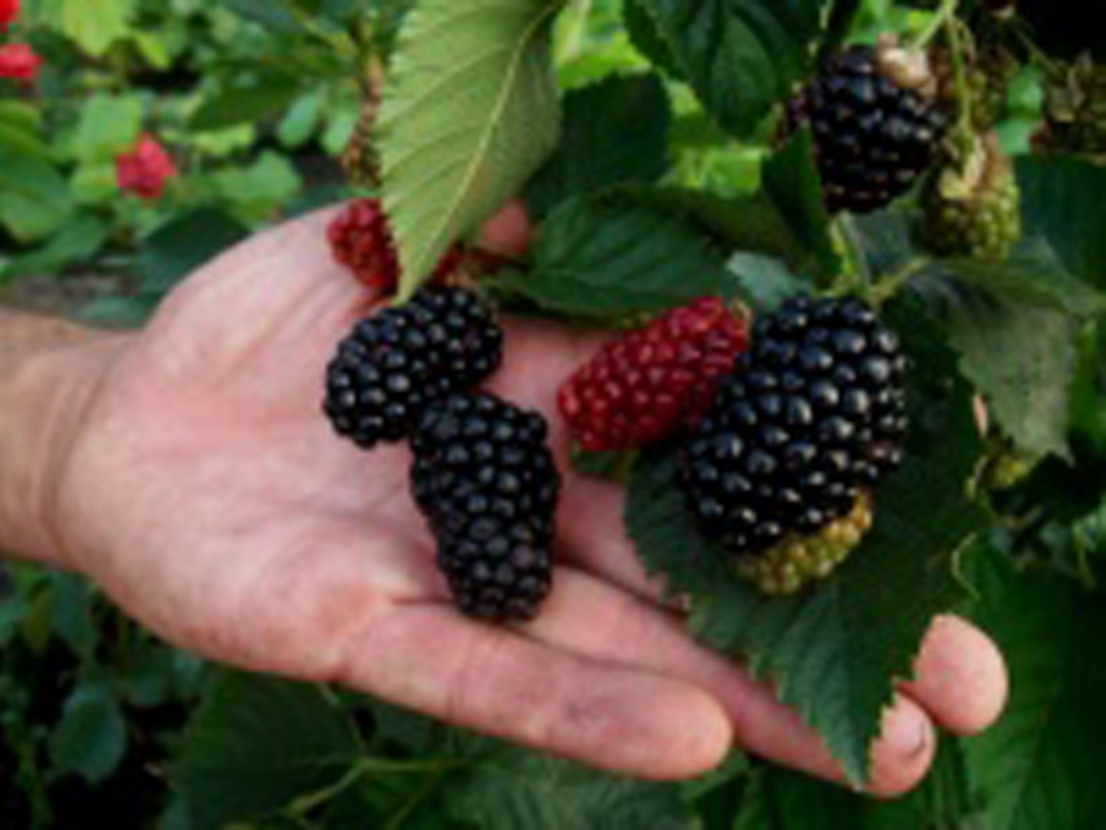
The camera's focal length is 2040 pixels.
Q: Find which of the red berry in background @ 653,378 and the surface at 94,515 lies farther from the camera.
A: the surface at 94,515
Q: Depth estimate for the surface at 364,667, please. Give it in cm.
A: ~37.5 cm
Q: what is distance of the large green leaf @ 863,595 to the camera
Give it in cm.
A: ~33.9 cm
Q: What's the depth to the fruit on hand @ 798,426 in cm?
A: ~32.9 cm
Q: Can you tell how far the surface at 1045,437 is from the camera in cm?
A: ~33.2 cm
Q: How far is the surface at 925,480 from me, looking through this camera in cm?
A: ~33.6 cm
